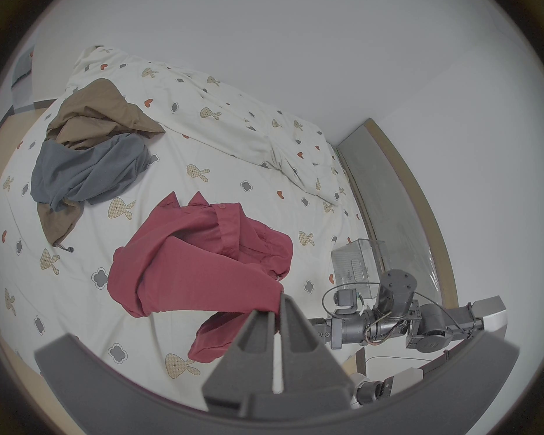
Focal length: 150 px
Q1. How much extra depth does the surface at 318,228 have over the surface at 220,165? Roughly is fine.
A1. 0.13 m

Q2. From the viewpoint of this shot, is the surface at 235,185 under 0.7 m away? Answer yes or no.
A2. Yes

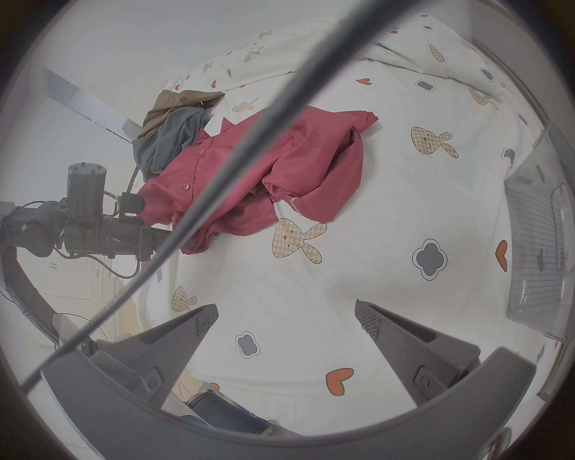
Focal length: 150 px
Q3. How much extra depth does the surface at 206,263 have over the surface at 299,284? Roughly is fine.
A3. 0.08 m

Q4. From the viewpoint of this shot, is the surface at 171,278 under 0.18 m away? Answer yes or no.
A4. No

